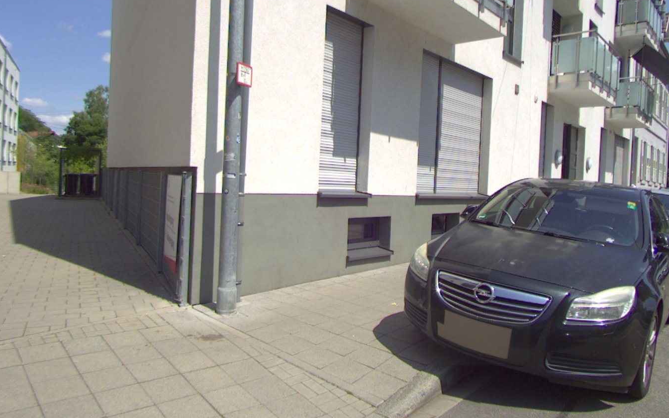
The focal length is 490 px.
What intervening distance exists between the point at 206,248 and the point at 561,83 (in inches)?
442

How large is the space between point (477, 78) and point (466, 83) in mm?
549

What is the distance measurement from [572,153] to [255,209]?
14.0 meters

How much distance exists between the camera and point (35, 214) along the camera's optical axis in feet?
44.7

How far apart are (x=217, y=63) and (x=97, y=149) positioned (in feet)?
61.2

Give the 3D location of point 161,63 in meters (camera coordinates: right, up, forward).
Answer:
(-2.42, 1.96, 6.68)

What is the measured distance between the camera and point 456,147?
966 cm

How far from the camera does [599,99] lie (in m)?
14.4

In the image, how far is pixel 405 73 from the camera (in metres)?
7.71

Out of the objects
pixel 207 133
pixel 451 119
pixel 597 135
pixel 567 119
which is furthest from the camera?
pixel 597 135

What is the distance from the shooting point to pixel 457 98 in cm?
956

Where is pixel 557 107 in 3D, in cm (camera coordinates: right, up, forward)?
(604, 266, 1372)

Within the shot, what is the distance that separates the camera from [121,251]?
26.0 ft

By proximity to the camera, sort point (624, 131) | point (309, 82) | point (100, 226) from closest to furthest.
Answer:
point (309, 82)
point (100, 226)
point (624, 131)

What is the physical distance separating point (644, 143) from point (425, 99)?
2033 cm

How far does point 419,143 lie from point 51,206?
14.2m

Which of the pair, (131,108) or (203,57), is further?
(131,108)

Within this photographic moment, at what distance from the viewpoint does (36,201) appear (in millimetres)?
18171

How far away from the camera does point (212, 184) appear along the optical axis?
5054 millimetres

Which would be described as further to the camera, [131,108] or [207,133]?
[131,108]

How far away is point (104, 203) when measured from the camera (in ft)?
53.1

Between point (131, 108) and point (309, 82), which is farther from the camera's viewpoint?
point (131, 108)

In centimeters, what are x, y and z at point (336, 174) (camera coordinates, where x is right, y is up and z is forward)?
(2, 47, 691)
